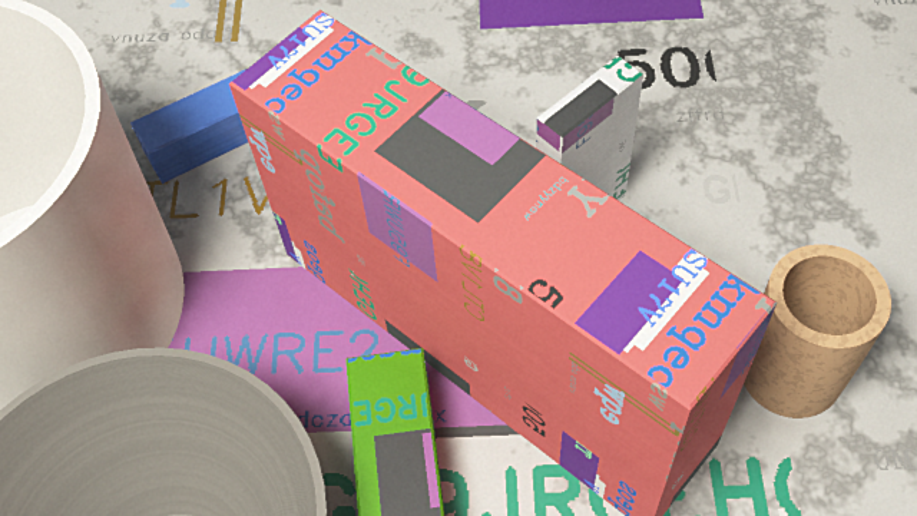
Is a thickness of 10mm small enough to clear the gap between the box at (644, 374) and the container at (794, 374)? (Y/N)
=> Y
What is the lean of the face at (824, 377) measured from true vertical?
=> 1 deg
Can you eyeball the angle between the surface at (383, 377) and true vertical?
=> 90 deg
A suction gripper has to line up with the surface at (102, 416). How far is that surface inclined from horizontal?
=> 56 deg
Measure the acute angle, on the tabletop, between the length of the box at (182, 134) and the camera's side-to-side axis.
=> 31 deg
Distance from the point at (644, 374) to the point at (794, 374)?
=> 93mm
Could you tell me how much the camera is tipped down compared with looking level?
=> 58 deg
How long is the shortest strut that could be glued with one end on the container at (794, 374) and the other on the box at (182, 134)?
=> 203mm
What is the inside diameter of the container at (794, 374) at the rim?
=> 28mm
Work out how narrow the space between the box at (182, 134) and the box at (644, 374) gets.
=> 47mm
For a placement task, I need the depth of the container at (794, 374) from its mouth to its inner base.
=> 50mm
